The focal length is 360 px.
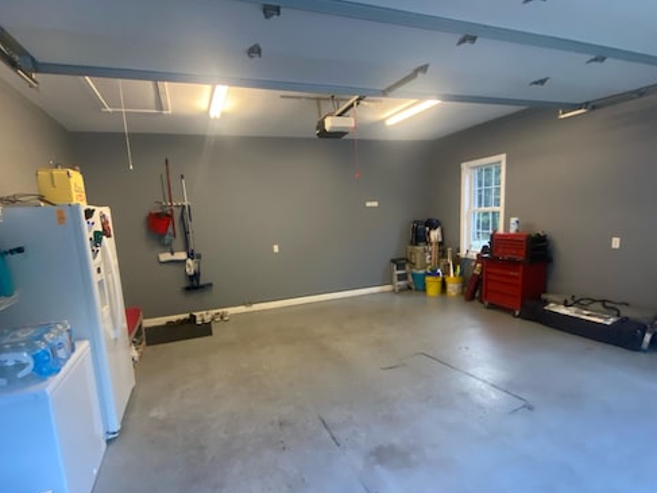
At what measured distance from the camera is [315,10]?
200 centimetres

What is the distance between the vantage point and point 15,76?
298 centimetres

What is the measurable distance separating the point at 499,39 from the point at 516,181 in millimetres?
3206

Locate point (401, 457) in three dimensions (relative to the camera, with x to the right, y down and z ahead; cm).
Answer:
(45, 130, 209)

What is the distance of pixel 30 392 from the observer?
151cm

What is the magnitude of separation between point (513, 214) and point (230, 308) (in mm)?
4533

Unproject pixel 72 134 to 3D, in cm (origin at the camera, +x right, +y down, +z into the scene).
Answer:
(-334, -143, 472)

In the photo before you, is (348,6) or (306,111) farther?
(306,111)

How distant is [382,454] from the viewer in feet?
6.95

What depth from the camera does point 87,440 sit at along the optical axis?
1903 millimetres

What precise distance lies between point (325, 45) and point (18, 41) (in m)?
1.86

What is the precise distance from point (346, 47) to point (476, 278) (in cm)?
425

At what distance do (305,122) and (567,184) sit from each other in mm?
3454

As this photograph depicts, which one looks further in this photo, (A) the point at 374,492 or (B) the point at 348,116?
(B) the point at 348,116

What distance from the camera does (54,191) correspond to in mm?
2916

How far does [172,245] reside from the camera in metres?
5.21

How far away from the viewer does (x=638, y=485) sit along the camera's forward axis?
5.85 feet

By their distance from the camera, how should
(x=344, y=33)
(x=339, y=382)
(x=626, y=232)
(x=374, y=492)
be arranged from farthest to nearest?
(x=626, y=232) → (x=339, y=382) → (x=344, y=33) → (x=374, y=492)

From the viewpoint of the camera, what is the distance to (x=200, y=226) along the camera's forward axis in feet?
17.6

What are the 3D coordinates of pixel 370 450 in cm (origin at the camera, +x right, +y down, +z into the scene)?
(27, 130, 216)

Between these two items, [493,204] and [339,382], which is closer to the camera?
[339,382]

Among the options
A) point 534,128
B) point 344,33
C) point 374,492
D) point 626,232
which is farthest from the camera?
point 534,128

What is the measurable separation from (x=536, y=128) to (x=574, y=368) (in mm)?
3225
